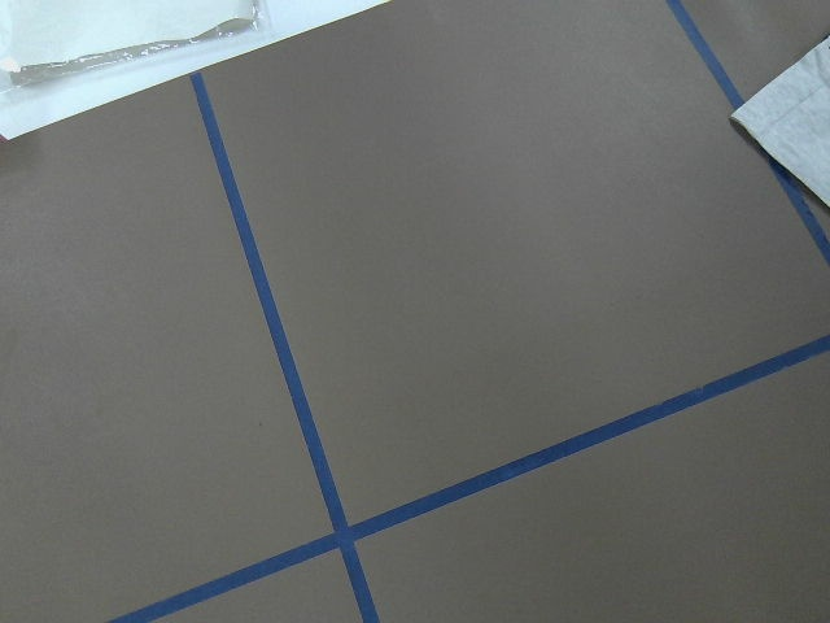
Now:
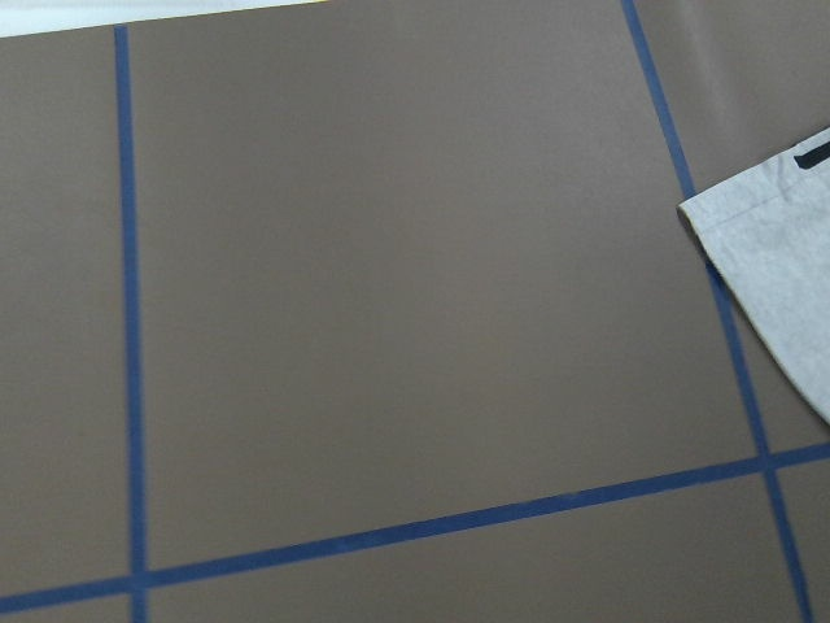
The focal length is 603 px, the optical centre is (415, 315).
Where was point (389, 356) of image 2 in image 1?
[506, 305]
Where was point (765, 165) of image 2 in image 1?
[803, 61]
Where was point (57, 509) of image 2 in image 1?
[259, 492]
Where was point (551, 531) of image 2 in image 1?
[688, 424]
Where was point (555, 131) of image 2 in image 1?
[603, 77]
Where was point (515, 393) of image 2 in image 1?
[625, 313]
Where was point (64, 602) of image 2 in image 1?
[284, 568]
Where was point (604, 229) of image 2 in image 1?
[669, 152]
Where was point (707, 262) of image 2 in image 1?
[770, 161]
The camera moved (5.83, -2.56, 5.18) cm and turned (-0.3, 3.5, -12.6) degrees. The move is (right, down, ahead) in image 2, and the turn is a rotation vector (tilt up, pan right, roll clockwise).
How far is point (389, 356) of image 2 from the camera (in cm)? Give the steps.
In image 1: (506, 305)
Lens distortion: small
With the camera's turn undone = (506, 305) rotated by (0.3, -3.5, 12.6) degrees = (469, 318)
Parallax in x = 469 - 389 = 80 px
Pixels from centre = 469 - 415 = 54 px
Depth = (focal length * move right - pixels from centre * move ahead) / parallax = (603 * 5.83 - 54 * 5.18) / 80 = (3515.49 - 279.72) / 80 = 3235.77 / 80 = 40.4 cm
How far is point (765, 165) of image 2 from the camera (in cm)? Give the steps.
In image 1: (803, 61)
Lens distortion: small
With the camera's turn undone = (803, 61) rotated by (0.3, -3.5, 12.6) degrees = (798, 151)
Parallax in x = 798 - 765 = 33 px
Pixels from centre = 798 - 415 = 383 px
Depth = (focal length * move right - pixels from centre * move ahead) / parallax = (603 * 5.83 - 383 * 5.18) / 33 = (3515.49 - 1983.94) / 33 = 1531.55 / 33 = 46.4 cm
